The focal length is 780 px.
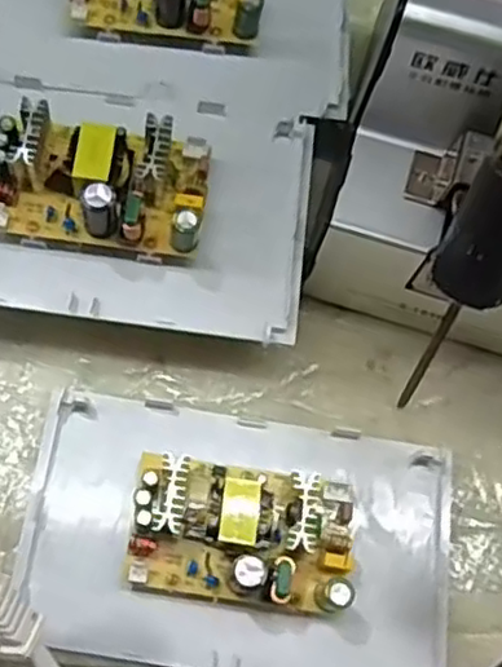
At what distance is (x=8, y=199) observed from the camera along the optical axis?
0.35 metres

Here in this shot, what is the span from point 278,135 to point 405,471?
17.8 centimetres

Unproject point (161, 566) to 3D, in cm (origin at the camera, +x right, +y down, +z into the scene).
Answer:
(-4.1, 10.5, 34.2)

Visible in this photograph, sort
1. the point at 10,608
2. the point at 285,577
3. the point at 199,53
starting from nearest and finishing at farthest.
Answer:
the point at 10,608 < the point at 285,577 < the point at 199,53

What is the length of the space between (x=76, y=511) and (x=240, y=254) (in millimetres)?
145

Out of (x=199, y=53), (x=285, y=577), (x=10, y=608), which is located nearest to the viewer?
(x=10, y=608)

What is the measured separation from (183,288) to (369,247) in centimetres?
9.4

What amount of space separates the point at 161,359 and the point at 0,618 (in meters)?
0.19

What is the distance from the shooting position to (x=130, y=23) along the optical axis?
0.40 meters

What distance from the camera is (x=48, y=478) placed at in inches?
14.19

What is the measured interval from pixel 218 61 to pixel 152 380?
170 millimetres

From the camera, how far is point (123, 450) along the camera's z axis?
1.221ft

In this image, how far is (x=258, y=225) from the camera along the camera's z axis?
383mm

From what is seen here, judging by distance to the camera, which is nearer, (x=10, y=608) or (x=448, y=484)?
(x=10, y=608)

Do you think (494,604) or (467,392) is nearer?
(494,604)

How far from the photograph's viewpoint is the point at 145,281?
36.4 centimetres

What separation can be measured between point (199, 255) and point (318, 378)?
0.09m

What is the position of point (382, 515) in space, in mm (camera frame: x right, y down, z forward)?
(62, 88, 378)

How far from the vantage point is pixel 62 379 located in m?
0.38

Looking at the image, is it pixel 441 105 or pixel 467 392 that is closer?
pixel 441 105

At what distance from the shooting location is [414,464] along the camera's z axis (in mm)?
388

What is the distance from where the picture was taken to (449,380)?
41.4cm

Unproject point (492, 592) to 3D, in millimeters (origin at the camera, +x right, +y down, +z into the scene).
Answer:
(111, 121, 370)
